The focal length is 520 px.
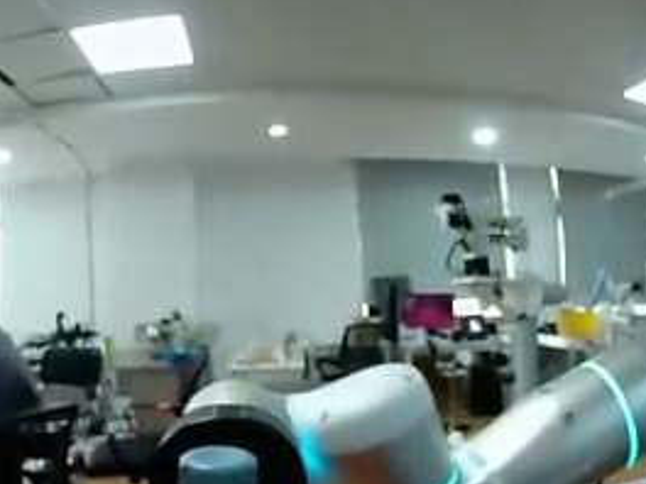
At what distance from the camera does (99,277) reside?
459.4cm

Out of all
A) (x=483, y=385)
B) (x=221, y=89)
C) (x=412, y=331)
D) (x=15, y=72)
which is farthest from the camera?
(x=412, y=331)

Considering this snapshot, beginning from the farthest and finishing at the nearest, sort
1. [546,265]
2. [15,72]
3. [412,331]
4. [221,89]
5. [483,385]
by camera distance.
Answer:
[546,265] > [412,331] > [483,385] > [221,89] > [15,72]

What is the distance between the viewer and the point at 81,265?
15.033ft

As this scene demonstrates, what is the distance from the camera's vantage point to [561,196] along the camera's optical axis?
5542 millimetres

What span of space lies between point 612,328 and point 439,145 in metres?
2.273

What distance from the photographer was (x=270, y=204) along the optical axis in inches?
196.99

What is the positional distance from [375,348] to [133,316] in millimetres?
2252

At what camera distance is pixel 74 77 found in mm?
2897

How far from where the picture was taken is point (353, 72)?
3408 mm

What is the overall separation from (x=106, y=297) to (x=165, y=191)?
3.800ft

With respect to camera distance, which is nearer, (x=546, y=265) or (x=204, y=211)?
(x=204, y=211)

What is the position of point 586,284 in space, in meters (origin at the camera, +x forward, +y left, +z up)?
(5.437, -3.049, -0.367)

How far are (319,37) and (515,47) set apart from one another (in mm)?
1223

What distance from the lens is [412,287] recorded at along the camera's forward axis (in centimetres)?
522.2

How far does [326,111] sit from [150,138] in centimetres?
143.3

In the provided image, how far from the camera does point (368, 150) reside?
4930 millimetres

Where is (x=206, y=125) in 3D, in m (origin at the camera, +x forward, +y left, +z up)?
(3.902, 0.866, 0.917)

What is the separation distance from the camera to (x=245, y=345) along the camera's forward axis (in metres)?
4.754

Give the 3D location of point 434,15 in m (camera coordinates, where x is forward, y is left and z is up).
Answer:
(2.640, -0.652, 1.249)

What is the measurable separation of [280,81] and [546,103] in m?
2.127

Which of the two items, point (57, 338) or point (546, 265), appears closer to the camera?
point (57, 338)

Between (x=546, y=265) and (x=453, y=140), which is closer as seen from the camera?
(x=453, y=140)
